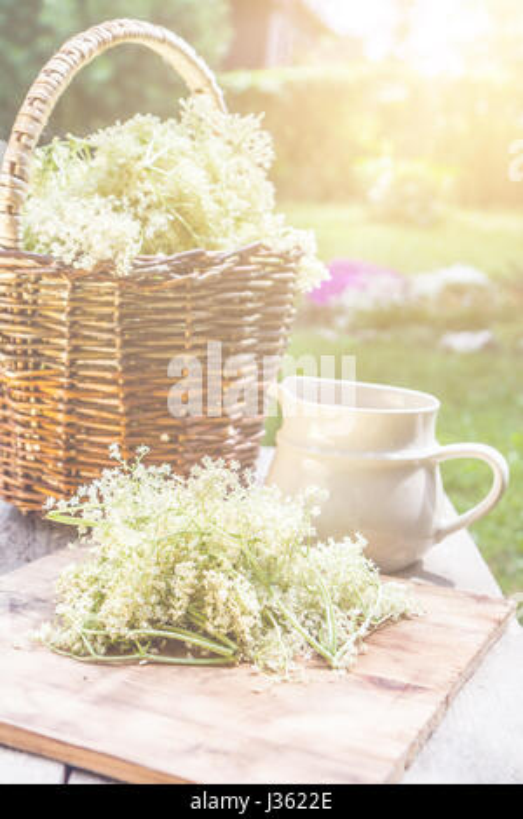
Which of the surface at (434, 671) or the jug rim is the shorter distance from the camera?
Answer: The surface at (434, 671).
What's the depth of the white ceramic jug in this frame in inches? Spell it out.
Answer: Thirty-five inches.
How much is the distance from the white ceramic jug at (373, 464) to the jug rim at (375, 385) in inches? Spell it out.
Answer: Four inches.
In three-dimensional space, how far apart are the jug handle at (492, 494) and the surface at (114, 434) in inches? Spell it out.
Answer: Eleven inches.
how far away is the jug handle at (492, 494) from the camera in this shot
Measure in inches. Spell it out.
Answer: Thirty-six inches.
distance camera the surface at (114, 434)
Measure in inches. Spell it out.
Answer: Thirty-eight inches.
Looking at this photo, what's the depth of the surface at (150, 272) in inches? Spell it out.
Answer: Thirty-six inches.
